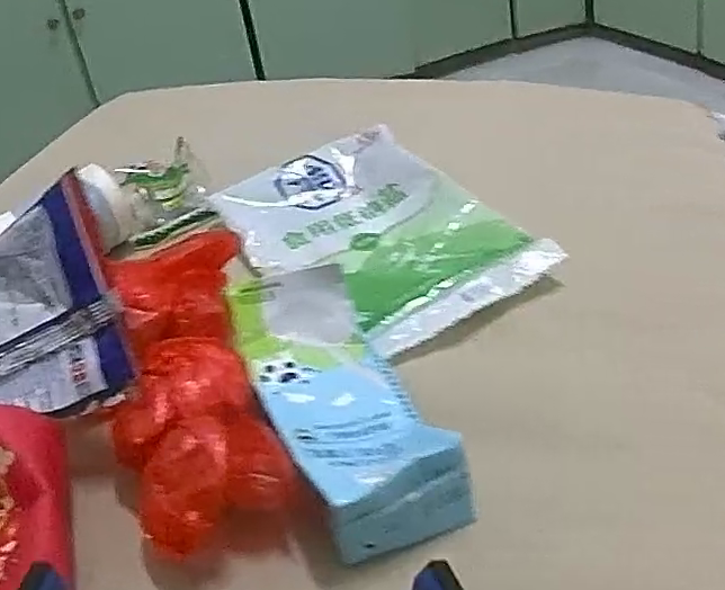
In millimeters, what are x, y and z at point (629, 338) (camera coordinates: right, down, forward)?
(118, 15, 289)

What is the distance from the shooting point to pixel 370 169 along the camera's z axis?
399 mm

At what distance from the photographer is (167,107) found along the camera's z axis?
58.5cm

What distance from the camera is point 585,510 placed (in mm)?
222

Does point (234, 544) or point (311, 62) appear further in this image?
point (311, 62)

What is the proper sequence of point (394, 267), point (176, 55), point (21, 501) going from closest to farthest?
point (21, 501) → point (394, 267) → point (176, 55)

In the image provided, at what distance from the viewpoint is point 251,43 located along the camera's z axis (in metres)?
1.687

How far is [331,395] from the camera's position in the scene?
24.7 centimetres

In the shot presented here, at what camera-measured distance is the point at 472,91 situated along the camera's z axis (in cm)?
53.0

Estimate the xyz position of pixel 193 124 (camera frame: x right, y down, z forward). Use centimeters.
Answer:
(-13.2, -14.1, 53.7)

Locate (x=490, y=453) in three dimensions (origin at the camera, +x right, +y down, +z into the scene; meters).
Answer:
(0.048, 0.056, 0.246)

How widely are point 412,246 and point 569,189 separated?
114mm

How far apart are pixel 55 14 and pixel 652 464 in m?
1.540

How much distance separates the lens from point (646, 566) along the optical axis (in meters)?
0.201

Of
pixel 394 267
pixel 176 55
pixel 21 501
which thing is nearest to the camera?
pixel 21 501

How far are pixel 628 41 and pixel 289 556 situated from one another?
8.203ft

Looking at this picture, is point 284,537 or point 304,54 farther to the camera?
point 304,54

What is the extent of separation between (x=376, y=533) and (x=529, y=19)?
2314 mm

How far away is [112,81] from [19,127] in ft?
0.799

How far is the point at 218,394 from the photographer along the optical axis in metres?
0.236

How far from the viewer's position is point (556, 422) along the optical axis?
25.5 cm

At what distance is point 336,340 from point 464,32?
2.005m
